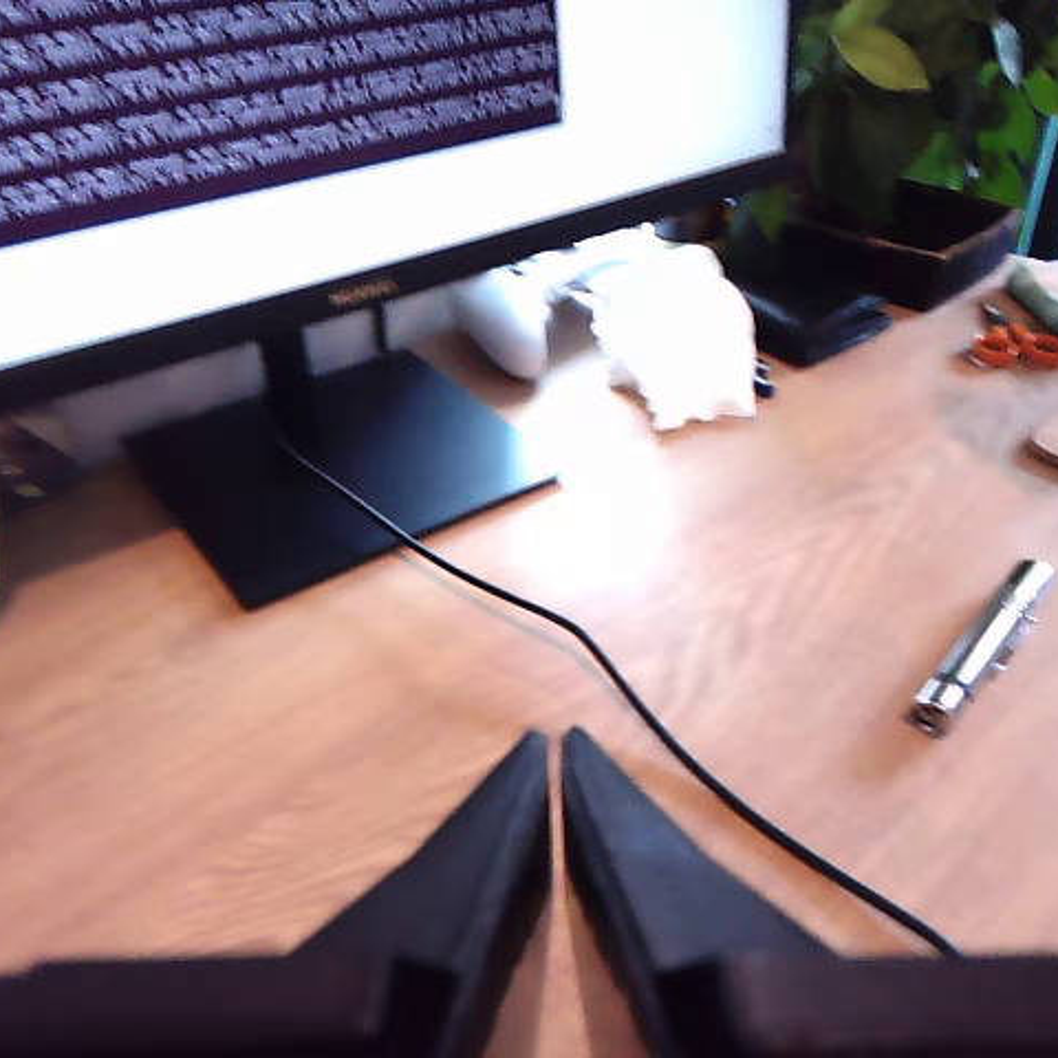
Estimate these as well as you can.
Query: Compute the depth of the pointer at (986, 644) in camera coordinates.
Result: 39.7cm
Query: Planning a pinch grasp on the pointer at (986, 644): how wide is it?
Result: 2.3cm
